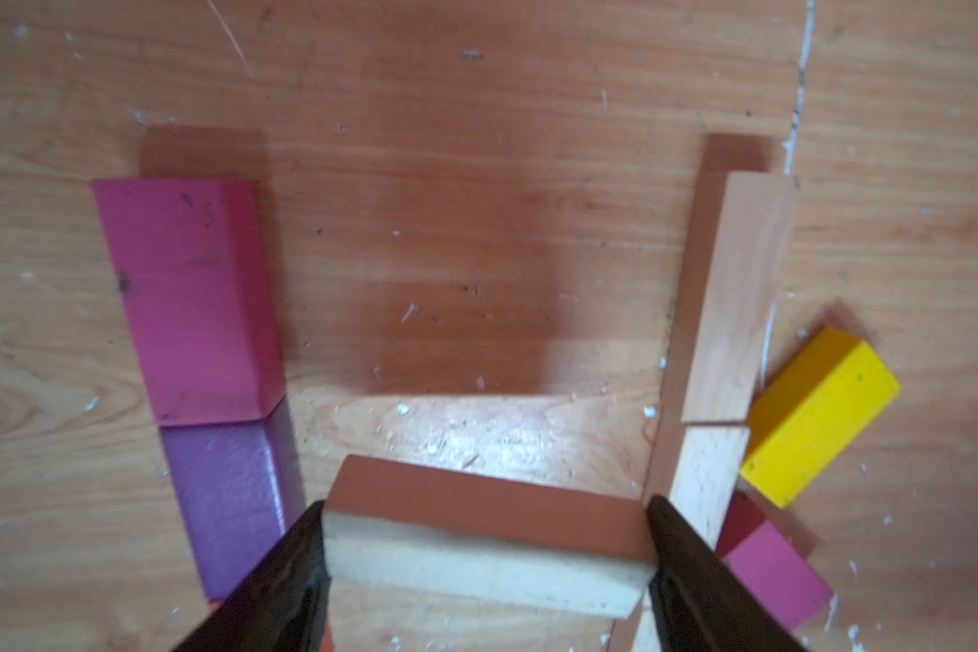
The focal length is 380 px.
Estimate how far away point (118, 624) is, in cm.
13.4
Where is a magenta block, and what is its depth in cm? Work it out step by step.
Pixel: (181, 227)
Endpoints: (171, 179), (213, 422)
Apparent span = √((213 - 171)² + (422 - 179)²) = 247 px
Real span ≈ 6.0 cm
Distance = focal length × real span / apparent span = 380 × 6.0 / 247 = 9.2 cm
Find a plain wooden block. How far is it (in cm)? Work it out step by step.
Pixel: (420, 527)
Endpoints: (323, 513), (657, 561)
Apparent span = √((657 - 323)² + (561 - 513)²) = 337 px
Real span ≈ 7.1 cm
Distance = focal length × real span / apparent span = 380 × 7.1 / 337 = 8.0 cm
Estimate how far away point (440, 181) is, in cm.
10.9
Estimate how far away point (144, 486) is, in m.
0.122
